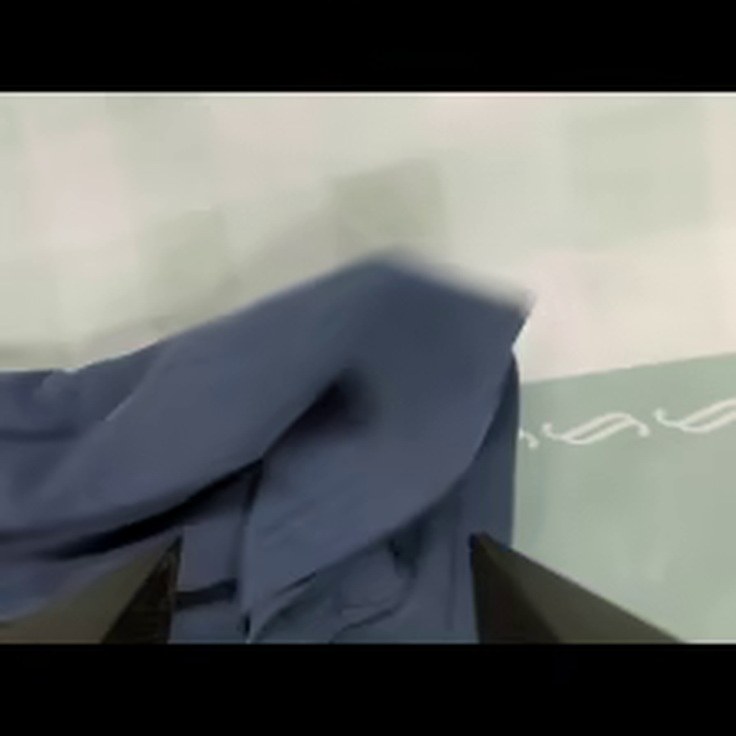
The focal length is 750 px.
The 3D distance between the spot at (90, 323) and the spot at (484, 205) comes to six inches.
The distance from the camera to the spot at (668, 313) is ten inches.
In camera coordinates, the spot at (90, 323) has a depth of twelve inches.
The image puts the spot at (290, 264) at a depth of eleven inches.
